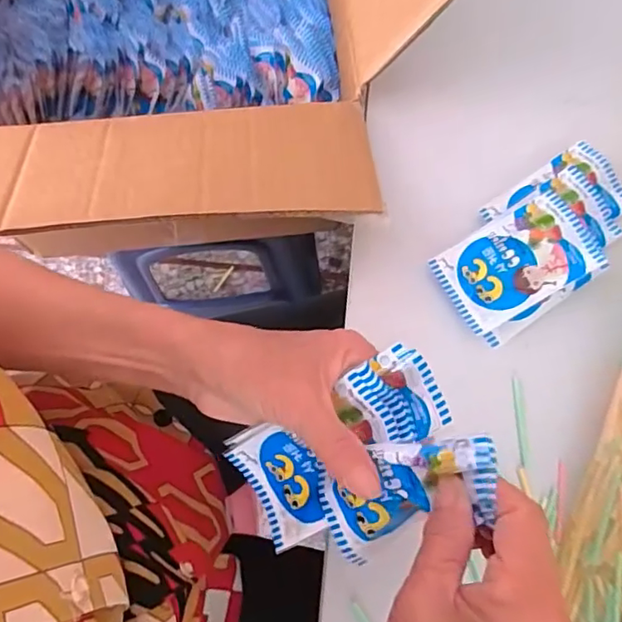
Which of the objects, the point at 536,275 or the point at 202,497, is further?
the point at 202,497

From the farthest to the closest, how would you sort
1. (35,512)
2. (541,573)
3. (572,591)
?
(572,591) → (35,512) → (541,573)

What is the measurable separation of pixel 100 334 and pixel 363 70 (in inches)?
11.36

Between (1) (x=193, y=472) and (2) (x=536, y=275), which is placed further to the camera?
(1) (x=193, y=472)

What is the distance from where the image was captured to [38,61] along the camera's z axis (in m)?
0.58

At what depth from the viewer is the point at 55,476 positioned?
9.82 inches

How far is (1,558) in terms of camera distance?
21.0 centimetres

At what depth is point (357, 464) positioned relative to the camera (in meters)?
0.26

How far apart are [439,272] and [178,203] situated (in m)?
0.19

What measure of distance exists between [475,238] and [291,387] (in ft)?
0.70

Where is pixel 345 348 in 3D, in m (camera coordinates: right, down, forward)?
(0.018, 0.020, 0.291)

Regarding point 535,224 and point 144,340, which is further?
point 535,224

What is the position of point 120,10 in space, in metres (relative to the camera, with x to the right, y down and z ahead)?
(-0.207, -0.326, 0.594)

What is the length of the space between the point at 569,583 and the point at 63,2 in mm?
726

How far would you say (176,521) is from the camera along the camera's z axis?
399 millimetres

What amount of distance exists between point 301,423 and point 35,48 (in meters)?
0.54

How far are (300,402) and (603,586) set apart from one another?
0.22m

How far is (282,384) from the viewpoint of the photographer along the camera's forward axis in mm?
267

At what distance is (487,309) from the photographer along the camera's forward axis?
39.8cm

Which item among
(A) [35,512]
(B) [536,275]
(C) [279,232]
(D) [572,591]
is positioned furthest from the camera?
(C) [279,232]

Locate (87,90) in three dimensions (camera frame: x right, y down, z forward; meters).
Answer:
(-0.251, -0.248, 0.612)

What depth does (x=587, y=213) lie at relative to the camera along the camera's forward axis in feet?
1.36

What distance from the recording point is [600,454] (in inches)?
14.23
